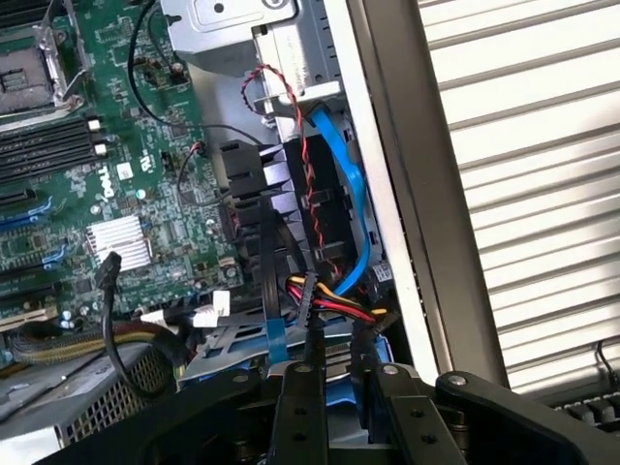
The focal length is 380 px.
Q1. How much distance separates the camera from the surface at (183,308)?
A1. 11.3in

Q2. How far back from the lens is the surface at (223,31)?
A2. 9.8in

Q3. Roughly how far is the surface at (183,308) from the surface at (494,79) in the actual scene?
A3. 13.8in

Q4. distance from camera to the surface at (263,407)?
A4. 3.8in

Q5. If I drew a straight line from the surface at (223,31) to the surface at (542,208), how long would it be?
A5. 13.0in

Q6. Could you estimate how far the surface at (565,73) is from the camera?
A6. 14.5in

